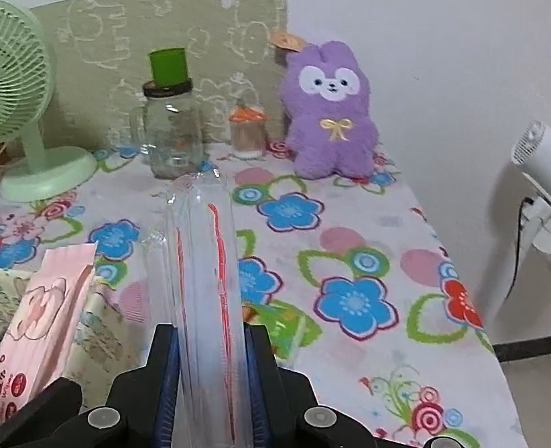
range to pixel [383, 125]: 719 mm
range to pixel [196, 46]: 630 mm
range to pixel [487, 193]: 805 mm
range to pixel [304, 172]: 595 mm
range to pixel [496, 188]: 799 mm
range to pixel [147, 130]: 557 mm
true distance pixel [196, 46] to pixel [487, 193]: 649 mm
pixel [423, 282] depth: 414 mm
